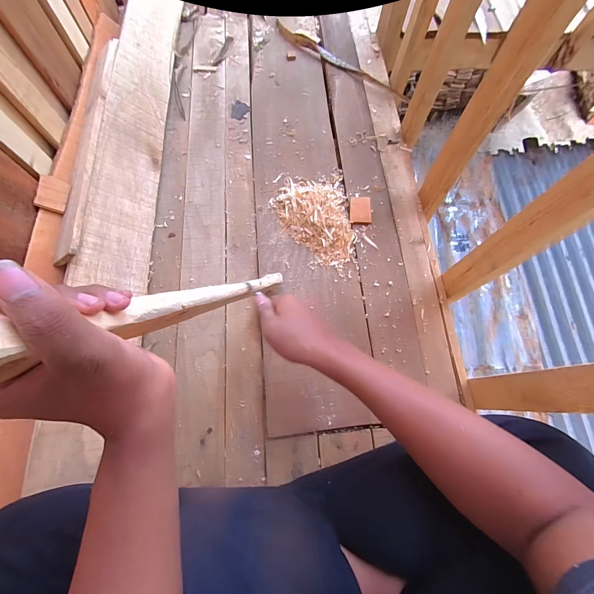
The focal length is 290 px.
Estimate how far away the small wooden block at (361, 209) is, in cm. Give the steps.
Edges: (361, 196), (361, 224)
Real span ≈ 5.8 cm
Span in the image = 224 - 196 = 28 px
Depth = focal length × real span / span in the image = 290 × 5.8 / 28 = 60.1 cm
